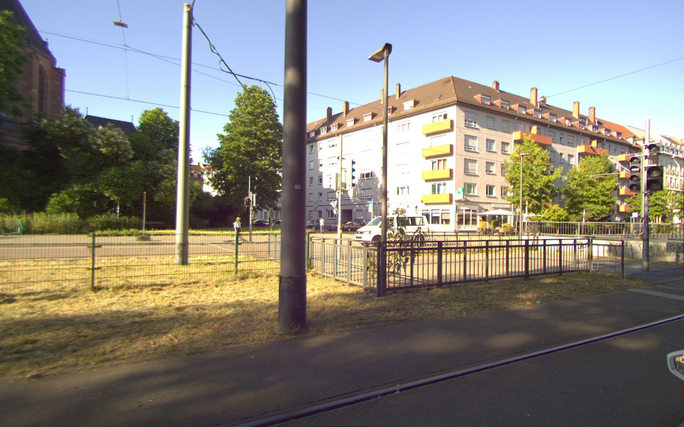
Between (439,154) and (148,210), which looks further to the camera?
(439,154)

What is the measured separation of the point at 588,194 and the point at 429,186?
1751 cm

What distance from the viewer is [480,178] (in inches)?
1767

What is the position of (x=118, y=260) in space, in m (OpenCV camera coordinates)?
(-4.98, 0.94, 7.73)

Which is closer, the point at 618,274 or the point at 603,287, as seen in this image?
the point at 603,287

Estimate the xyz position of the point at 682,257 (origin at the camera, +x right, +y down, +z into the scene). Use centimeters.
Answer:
(1233, 145, 1281)

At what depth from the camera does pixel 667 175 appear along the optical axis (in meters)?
73.8

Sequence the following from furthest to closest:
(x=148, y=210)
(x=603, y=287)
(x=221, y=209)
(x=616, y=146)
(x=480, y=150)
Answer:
(x=616, y=146), (x=480, y=150), (x=221, y=209), (x=148, y=210), (x=603, y=287)

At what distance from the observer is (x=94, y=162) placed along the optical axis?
2885cm

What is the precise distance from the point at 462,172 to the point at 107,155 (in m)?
37.2

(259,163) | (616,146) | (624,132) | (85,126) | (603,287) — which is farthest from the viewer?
(624,132)

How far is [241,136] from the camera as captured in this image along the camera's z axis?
3748 cm

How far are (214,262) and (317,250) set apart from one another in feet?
7.61

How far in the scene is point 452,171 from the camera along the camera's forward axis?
140 ft

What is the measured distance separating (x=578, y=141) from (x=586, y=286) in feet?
201

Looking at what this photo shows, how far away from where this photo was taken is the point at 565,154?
54.7 metres

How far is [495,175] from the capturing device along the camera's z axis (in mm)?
46387

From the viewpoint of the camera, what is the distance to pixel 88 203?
27.8 metres

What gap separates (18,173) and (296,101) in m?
33.7

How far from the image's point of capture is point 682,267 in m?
10.3

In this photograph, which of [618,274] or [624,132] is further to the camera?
[624,132]

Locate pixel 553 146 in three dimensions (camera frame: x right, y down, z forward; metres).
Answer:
(31.69, -10.16, 53.11)

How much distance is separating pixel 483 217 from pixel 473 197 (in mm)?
3234
